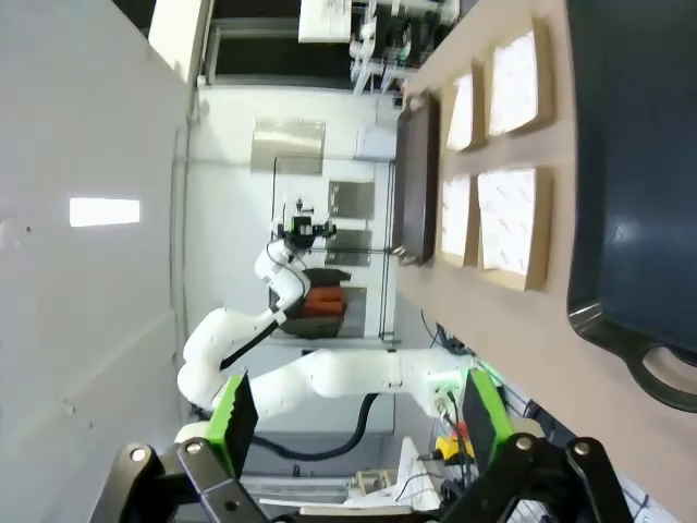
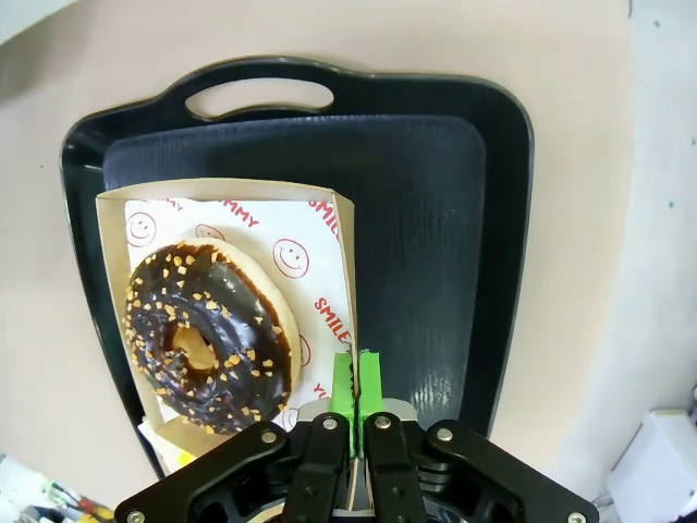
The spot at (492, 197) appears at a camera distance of 0.21 meters.
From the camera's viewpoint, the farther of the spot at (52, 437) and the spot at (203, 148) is the spot at (52, 437).
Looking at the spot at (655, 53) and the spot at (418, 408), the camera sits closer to the spot at (418, 408).
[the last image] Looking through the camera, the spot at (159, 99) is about 0.19 meters away.
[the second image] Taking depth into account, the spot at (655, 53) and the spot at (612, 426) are 1.42 meters apart.
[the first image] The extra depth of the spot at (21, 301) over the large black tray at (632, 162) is 1.46 meters.
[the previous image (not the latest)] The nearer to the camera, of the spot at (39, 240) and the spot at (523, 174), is the spot at (523, 174).
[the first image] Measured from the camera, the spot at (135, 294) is 3.27 meters away.
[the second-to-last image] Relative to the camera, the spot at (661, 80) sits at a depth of 0.22 meters.
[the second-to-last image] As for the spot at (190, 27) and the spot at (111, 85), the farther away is the spot at (190, 27).
